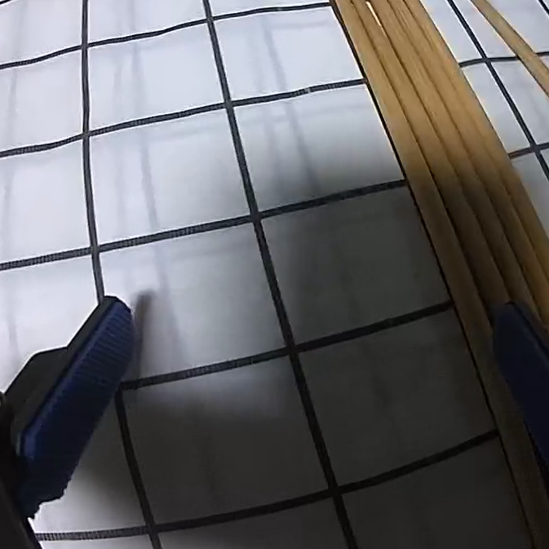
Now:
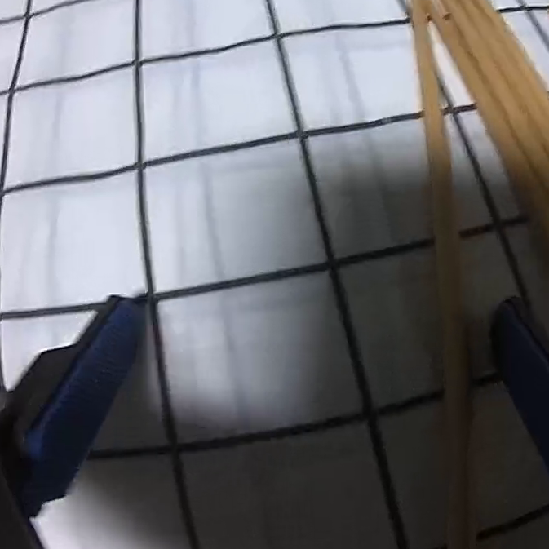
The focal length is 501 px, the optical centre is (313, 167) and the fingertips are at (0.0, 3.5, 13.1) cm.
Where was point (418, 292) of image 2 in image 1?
[335, 239]
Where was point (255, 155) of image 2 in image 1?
[188, 123]
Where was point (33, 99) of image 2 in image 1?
out of view
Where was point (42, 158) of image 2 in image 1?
out of view
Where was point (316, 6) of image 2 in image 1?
out of view
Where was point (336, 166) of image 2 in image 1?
[261, 131]
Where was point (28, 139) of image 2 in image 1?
out of view
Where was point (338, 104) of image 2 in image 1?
[264, 77]
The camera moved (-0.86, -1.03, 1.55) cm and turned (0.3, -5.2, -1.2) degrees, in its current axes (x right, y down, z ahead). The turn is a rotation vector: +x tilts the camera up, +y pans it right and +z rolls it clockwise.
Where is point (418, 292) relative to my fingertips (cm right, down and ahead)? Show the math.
In image 1: (335, 239)
Lens distortion: too large to triangulate
Estimated depth ≈ 12.1 cm
Right of the camera = (x − centre x) × depth ÷ focal length = (418 − 313) × 12.1 ÷ 501 = 2.5 cm
Down from the camera = (y − centre y) × depth ÷ focal length = (292 − 167) × 12.1 ÷ 501 = 3.0 cm
Offset = (right, down, depth) − fingertips = (2.5, 3.0, 12.1) − (0.0, 3.5, 13.1) = (2.5, -0.5, -1.0) cm
Would closing now pinch that exact spot? maybe
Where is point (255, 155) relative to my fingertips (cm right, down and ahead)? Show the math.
In image 1: (188, 123)
Lens distortion: small
Without the rotation = (188, 123) rotated by (-0.3, 5.2, 1.2) degrees = (236, 124)
Disparity in y = 124 − 155 = -31 px
Pixels from centre = 124 − 167 = -43 px
Depth = (focal length × move down − pixels from centre × move ahead) ÷ disparity = (501 × (-1.03) − (-43) × 1.55) ÷ (-31) = (-516.03 − (-66.65)) ÷ (-31) = -449.38 ÷ (-31) = 14.5 cm
Right of the camera = (x − centre x) × depth ÷ focal length = (255 − 313) × 14.5 ÷ 501 = -1.7 cm
Down from the camera = (y − centre y) × depth ÷ focal length = (155 − 167) × 14.5 ÷ 501 = -0.3 cm
Offset = (right, down, depth) − fingertips = (-1.7, -0.3, 14.5) − (0.0, 3.5, 13.1) = (-1.7, -3.8, 1.4) cm
Would closing now pinch that exact spot? no
